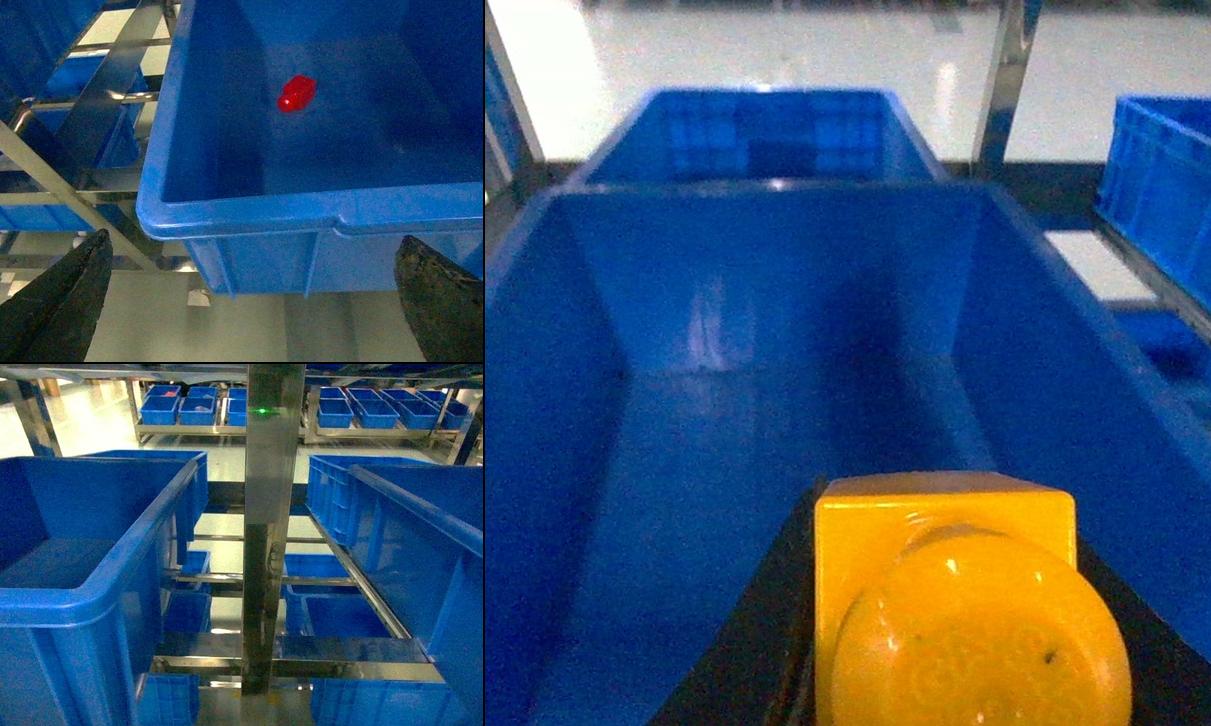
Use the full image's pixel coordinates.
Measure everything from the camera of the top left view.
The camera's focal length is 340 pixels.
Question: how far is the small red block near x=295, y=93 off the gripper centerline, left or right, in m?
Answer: Maybe 0.094m to the right.

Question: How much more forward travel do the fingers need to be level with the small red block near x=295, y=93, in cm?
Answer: 40.4cm from the fingertips.

